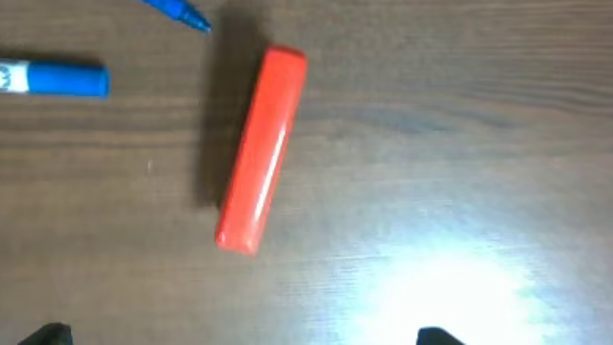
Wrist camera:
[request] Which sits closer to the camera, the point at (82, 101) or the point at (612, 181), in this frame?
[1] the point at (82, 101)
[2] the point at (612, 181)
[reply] [1] the point at (82, 101)
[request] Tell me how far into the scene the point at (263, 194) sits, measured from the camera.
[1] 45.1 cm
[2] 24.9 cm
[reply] [2] 24.9 cm
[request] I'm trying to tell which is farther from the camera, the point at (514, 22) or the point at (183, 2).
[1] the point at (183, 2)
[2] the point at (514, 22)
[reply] [2] the point at (514, 22)
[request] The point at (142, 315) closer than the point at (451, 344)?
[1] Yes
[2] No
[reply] [2] No
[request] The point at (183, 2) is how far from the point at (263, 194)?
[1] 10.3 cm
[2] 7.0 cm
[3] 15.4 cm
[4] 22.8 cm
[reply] [1] 10.3 cm
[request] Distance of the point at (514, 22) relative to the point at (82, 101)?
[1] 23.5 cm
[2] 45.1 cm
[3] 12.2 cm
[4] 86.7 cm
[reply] [1] 23.5 cm
